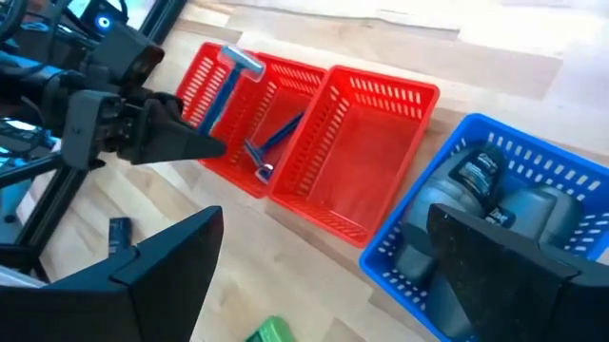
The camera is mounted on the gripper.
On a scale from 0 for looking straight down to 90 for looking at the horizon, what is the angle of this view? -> Approximately 33 deg.
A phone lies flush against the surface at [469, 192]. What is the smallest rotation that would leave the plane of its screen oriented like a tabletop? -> Approximately 45 deg.
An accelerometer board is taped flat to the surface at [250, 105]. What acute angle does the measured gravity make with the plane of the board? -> Approximately 4 deg.
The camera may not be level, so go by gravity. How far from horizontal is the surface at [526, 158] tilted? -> Approximately 80 deg.
